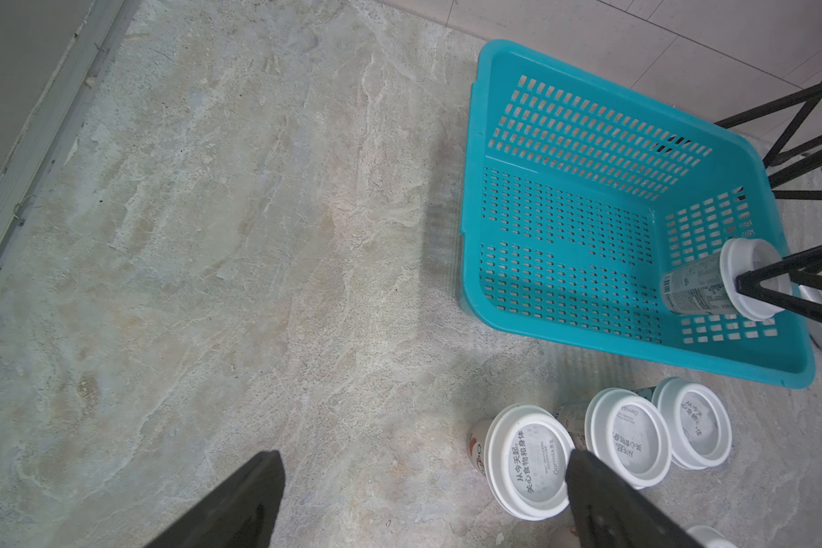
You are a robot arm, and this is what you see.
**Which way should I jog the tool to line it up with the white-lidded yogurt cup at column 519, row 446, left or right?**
right

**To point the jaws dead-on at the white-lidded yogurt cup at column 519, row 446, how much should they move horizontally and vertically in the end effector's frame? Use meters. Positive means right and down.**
(0.067, 0.112)

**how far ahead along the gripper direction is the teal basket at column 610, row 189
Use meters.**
0.350

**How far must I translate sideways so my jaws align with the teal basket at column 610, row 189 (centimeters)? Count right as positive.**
24.1

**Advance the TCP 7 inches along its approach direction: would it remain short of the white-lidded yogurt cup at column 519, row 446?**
no

